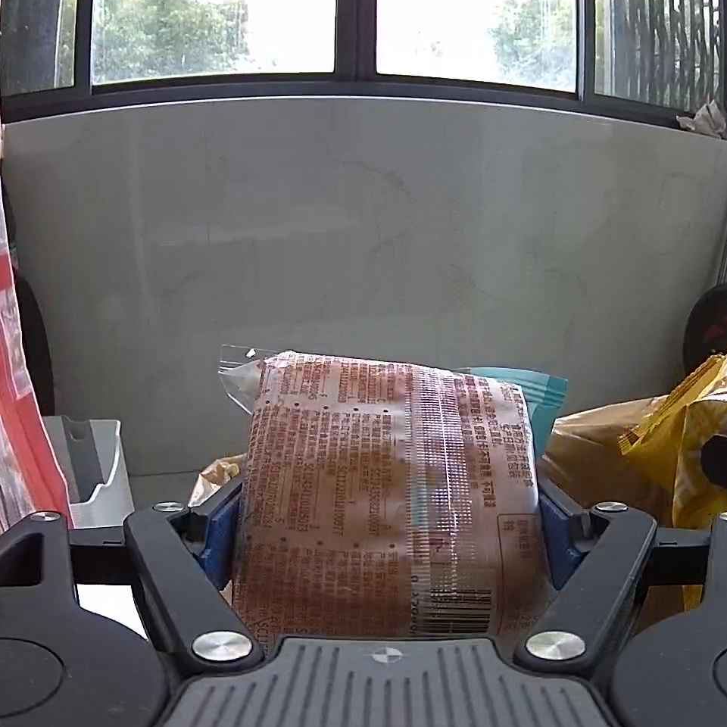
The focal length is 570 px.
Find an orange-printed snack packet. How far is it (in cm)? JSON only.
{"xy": [391, 501], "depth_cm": 11.8}
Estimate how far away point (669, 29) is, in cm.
163.6
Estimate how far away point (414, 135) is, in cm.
135.8
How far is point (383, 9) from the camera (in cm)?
135.2
